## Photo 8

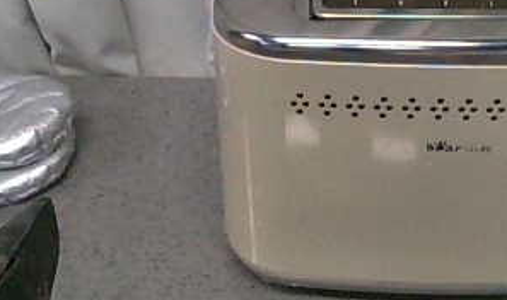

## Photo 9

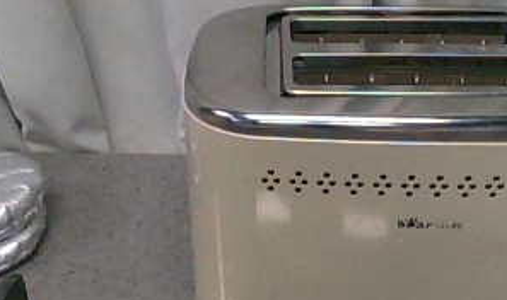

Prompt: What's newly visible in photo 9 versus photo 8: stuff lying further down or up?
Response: Up

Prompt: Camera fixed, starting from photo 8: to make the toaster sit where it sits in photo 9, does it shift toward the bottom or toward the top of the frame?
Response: Toward the bottom

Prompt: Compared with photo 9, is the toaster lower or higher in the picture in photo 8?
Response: Higher

